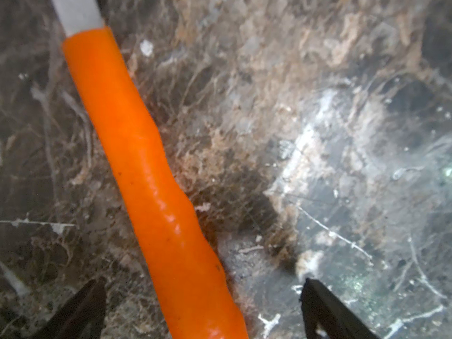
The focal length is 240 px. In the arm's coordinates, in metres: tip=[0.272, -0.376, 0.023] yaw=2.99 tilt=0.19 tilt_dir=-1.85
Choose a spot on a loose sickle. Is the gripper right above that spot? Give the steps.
Loose sickle: at (132, 144)
Spot straight below the gripper: (204, 291)
Error right in the picture: about -0.022 m
Error up in the picture: about 0.058 m
Picture right, in the arm's axes = (cos(yaw), sin(yaw)) = (cos(2.99), sin(2.99)) = (-0.989, 0.151)
Picture up, in the arm's axes = (-sin(yaw), cos(yaw)) = (-0.151, -0.989)
Move = error right * picture right + error up * picture up = -0.022 * (-0.989, 0.151) + 0.058 * (-0.151, -0.989) = (0.013, -0.061) m
Goal = tip + move = (0.272, -0.376) + (0.013, -0.061) = (0.285, -0.437) m
Distance to move = sqrt(0.013^2 + (-0.061)^2) = 0.062 m
Lined up (within 0.02 m)? 0.062 >= 0.02, so no
